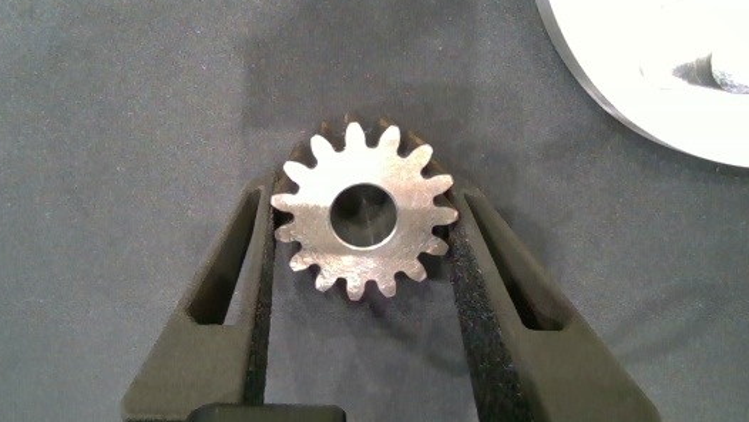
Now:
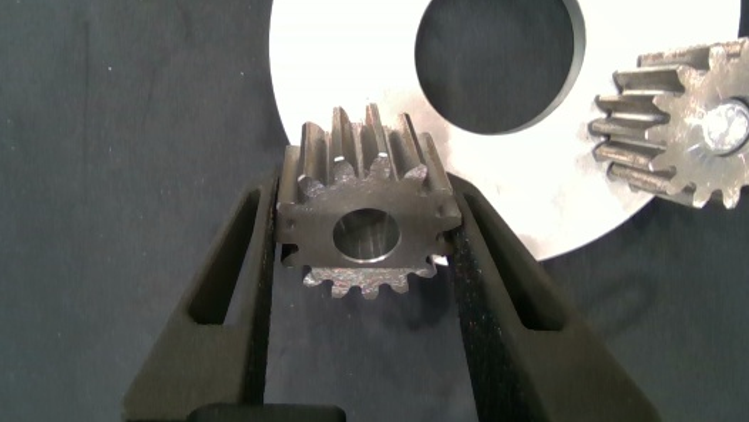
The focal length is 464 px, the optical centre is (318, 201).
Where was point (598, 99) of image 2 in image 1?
out of view
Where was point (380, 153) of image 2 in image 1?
moved
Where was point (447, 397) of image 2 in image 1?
[601, 312]
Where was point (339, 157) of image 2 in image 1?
moved
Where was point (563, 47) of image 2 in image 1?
out of view
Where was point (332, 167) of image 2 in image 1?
moved
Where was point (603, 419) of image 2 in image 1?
on the gripper
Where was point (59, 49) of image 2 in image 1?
out of view
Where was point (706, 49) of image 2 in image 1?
out of view
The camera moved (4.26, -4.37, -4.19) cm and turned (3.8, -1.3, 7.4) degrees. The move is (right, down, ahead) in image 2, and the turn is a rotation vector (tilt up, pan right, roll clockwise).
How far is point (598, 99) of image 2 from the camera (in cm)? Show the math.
Match in image 1: out of view, so can't triangulate
Depth by eye ≈ 13.9 cm
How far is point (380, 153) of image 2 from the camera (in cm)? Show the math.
Match in image 1: it moved, so can't triangulate
Depth by eye ≈ 9.8 cm
